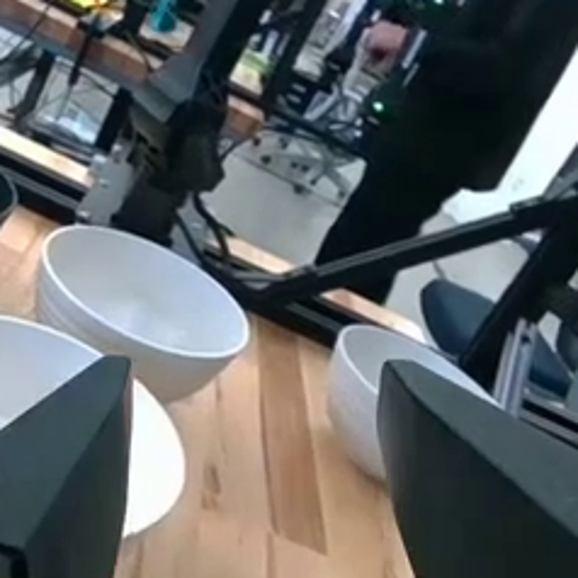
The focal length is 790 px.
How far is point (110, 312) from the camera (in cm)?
57.9
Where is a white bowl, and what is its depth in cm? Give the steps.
Pixel: (125, 292)
Edge pixels: (43, 244), (226, 364)
Size in the image = sqrt((226 - 43)^2 + (364 - 244)^2) = 219 px
True size ≈ 15.0 cm
Depth = focal length * true size / size in the image = 790 * 15.0 / 219 = 54.1 cm
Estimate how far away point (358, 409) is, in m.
0.568
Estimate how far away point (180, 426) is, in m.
0.549
